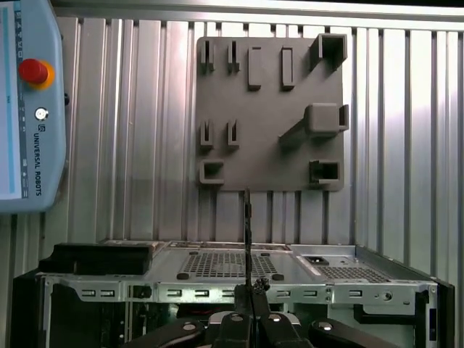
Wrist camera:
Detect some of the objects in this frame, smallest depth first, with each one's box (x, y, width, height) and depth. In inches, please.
1. black plastic part: [212, 313, 40, 35], 4.2 in
2. black plastic part: [258, 313, 56, 35], 4.2 in
3. black plastic part: [10, 270, 36, 78], 9.0 in
4. black plastic part: [132, 286, 20, 13], 9.0 in
5. black plastic part: [356, 245, 99, 103], 9.3 in
6. black plastic part: [353, 304, 63, 22], 9.3 in
7. black plastic part: [176, 273, 14, 7], 9.7 in
8. black plastic part: [271, 273, 13, 8], 9.7 in
9. black plastic part: [38, 244, 116, 32], 9.9 in
10. black plastic part: [304, 257, 25, 9], 14.2 in
11. black plastic part: [199, 160, 25, 26], 15.1 in
12. black plastic part: [200, 41, 15, 32], 15.3 in
13. black plastic part: [309, 33, 38, 39], 15.4 in
14. black plastic part: [248, 46, 14, 45], 15.4 in
15. black plastic part: [199, 121, 15, 31], 15.4 in
16. black plastic part: [227, 120, 12, 30], 15.4 in
17. black plastic part: [281, 46, 14, 45], 15.5 in
18. gray plastic block: [195, 37, 153, 154], 15.8 in

